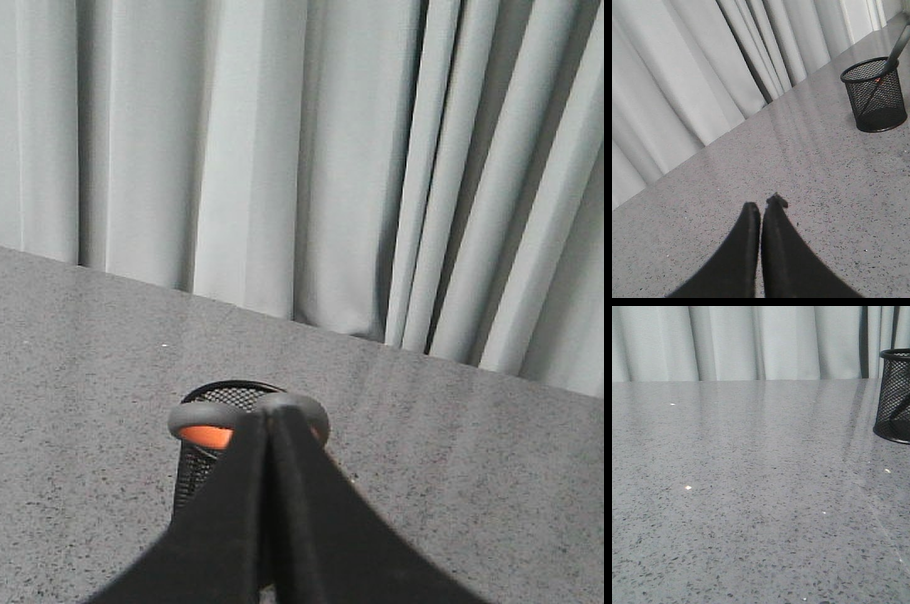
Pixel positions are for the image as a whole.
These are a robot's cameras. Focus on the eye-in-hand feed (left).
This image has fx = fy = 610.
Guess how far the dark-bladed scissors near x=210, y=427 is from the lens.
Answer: That's 29.0 cm.
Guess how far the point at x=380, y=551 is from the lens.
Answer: That's 7.0 cm.
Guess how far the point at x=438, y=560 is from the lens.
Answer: That's 43.6 cm.
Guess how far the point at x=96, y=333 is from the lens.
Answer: That's 62.6 cm.
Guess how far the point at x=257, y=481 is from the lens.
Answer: That's 8.7 cm.
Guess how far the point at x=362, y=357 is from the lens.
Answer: That's 68.9 cm.
